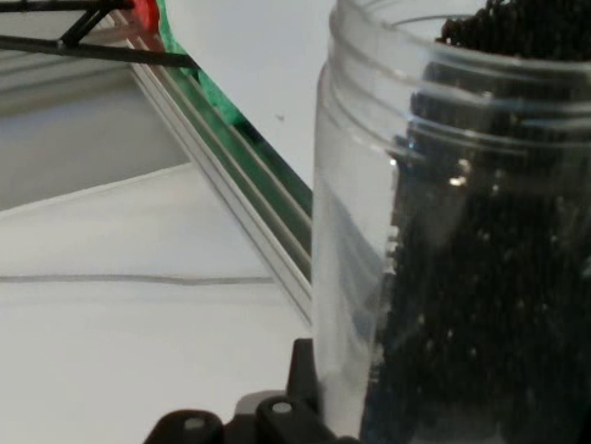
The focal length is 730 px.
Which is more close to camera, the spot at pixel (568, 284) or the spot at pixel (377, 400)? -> the spot at pixel (568, 284)
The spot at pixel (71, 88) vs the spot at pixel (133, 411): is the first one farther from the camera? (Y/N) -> Y
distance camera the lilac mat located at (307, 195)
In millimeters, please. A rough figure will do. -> I'd need a view that shows the lilac mat, and this one doesn't.
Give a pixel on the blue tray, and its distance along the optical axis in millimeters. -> There isn't a blue tray in this view.
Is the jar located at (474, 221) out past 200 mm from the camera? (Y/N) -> N
